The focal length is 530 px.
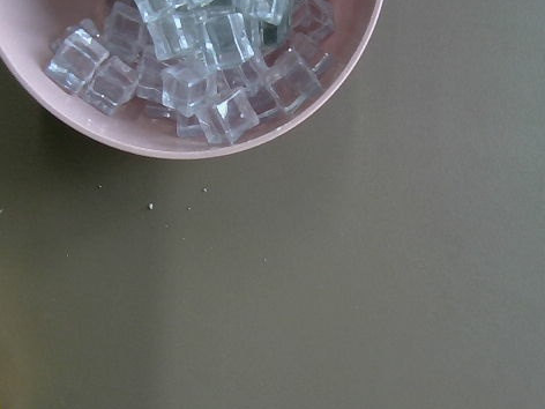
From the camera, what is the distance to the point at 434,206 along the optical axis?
36.0 centimetres

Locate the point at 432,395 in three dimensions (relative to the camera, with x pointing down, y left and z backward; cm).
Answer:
(13.2, -11.1, -37.0)

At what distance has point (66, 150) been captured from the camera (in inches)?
13.90

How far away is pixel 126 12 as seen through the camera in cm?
29.3

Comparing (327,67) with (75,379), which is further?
(75,379)

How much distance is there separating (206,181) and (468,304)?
19.7 centimetres

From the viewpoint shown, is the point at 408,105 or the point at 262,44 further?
the point at 408,105

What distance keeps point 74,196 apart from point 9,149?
5.2 centimetres

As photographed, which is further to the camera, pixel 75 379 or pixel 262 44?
pixel 75 379

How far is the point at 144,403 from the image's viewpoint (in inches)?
14.42

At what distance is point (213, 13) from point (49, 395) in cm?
27.4

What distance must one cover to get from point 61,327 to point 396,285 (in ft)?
0.747

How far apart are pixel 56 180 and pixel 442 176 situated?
25.8 cm

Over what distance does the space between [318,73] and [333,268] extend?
13.9 centimetres

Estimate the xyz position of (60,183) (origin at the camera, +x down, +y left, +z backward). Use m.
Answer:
(-0.014, 0.140, -0.354)

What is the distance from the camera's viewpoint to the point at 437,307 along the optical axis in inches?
14.38

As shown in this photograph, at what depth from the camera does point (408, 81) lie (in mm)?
354

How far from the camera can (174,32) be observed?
267 millimetres

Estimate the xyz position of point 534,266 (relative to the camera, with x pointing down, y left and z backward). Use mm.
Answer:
(42, -179, -364)

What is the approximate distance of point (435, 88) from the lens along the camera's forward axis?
0.354 m

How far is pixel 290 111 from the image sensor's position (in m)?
0.280
